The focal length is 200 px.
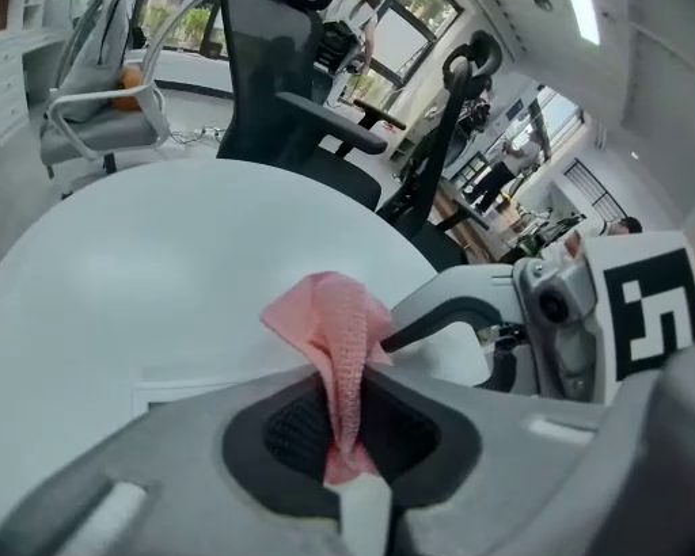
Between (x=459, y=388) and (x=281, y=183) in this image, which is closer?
(x=459, y=388)

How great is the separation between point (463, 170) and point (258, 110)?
13.504 feet

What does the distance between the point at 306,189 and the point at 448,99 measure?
425 millimetres

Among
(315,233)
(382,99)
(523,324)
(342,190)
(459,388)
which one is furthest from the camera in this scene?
(382,99)

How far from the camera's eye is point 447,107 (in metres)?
0.355

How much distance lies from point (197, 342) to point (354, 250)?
0.166 m

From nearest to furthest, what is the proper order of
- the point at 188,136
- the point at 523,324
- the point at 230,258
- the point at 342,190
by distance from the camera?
the point at 523,324, the point at 230,258, the point at 342,190, the point at 188,136

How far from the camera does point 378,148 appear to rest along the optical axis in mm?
332

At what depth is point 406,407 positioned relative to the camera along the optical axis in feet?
0.226

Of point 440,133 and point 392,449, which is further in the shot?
point 440,133

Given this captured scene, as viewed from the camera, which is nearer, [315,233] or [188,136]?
[315,233]

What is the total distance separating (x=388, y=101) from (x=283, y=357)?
3.677 meters

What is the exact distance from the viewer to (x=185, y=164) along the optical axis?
15.6 cm

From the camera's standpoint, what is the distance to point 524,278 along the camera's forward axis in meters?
0.094

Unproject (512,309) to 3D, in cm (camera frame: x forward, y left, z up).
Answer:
(9.6, -9.1, -1.9)

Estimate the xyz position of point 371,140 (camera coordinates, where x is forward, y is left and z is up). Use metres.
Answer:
(0.319, -0.043, 0.245)

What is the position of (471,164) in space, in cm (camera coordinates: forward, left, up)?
(322.7, -237.5, 213.1)

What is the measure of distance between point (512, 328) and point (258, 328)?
15.6 centimetres

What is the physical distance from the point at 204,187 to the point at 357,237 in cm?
16.8

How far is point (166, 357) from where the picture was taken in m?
0.091

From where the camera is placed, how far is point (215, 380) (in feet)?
0.327

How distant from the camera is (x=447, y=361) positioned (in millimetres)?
196

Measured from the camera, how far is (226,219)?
15.6cm
